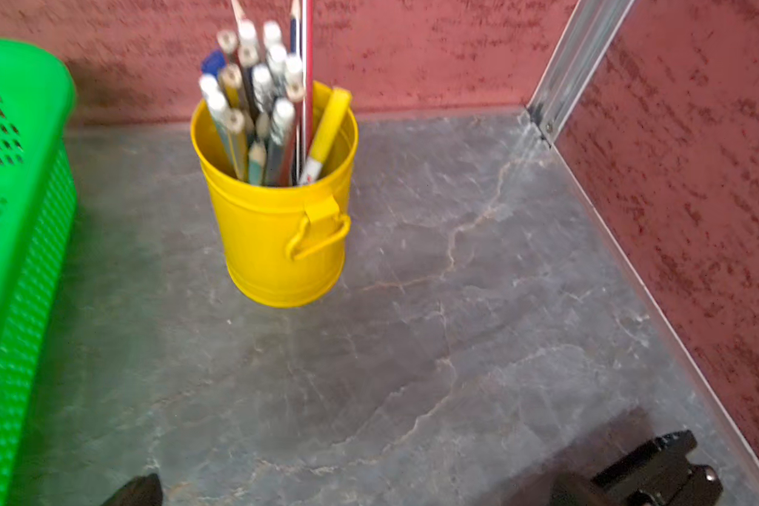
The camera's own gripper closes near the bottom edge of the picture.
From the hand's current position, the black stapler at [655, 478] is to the right.
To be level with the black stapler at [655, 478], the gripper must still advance 10 cm.
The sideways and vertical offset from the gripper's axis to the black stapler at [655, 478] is 17 cm to the right and 11 cm down.
